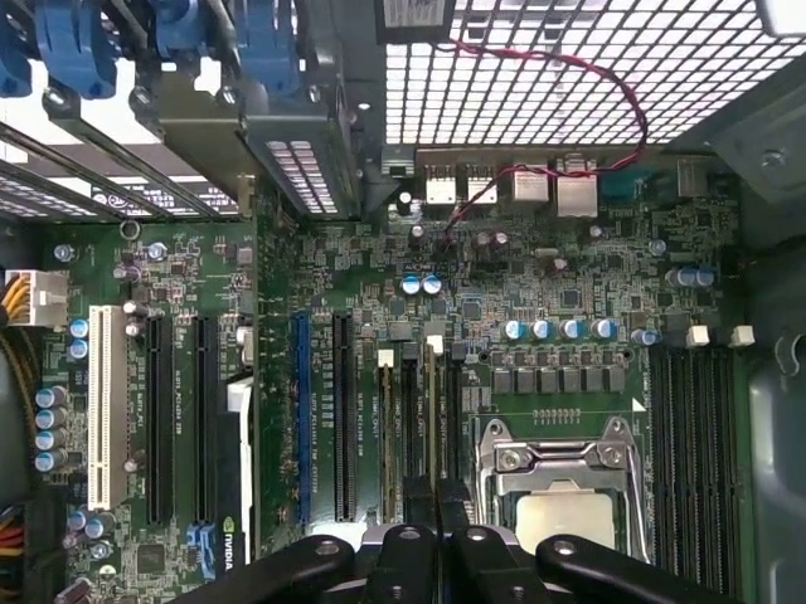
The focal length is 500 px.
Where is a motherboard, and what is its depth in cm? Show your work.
Location: (311, 368)
Edges: (52, 414), (740, 387)
Size in pixels = sqrt((740 - 52)**2 + (414 - 387)**2) = 689 px
Physical size ~ 30.9 cm
Distance = focal length * physical size / size in pixels = 500 * 30.9 / 689 = 22.4 cm
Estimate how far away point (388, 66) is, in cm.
13.2
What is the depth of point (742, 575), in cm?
22.3
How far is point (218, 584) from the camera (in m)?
0.090
